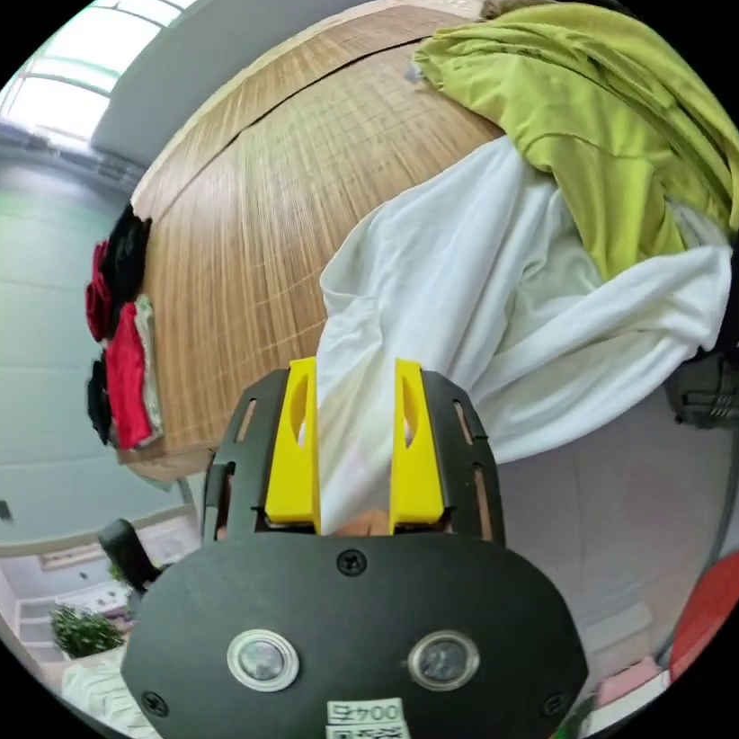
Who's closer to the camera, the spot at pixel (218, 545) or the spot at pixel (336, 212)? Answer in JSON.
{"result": "spot at pixel (218, 545)"}
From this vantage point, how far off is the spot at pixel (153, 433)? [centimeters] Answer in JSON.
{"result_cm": 56.4}
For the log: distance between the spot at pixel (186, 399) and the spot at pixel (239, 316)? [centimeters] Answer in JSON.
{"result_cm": 27.8}
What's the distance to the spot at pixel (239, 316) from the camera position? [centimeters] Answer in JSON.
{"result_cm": 44.0}
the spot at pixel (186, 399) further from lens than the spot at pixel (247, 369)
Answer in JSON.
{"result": true}
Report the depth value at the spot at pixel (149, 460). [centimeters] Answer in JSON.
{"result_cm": 64.3}
